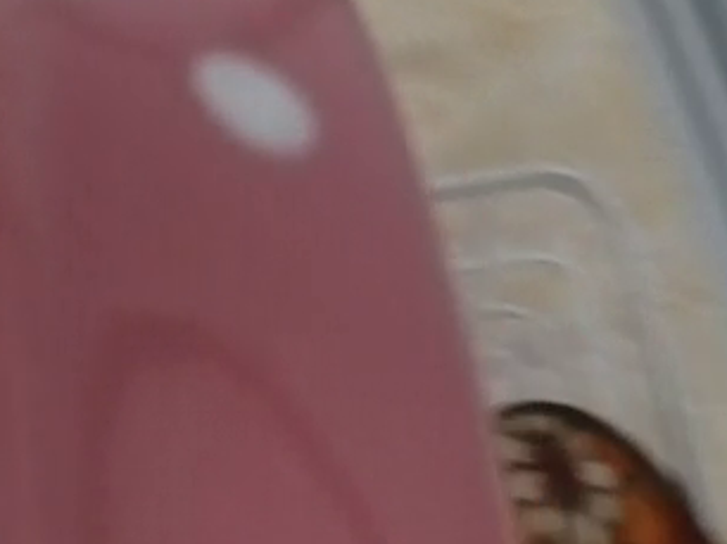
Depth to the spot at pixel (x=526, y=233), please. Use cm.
Maybe 43.8 centimetres.
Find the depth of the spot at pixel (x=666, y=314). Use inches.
Estimated at 16.9 inches.
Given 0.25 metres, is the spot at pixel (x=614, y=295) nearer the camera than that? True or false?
false
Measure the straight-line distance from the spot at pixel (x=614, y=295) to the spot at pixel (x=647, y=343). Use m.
Just about 0.021 metres.
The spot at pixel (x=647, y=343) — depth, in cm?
42.4 centimetres, roughly.
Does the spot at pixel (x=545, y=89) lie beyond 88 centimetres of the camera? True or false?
false
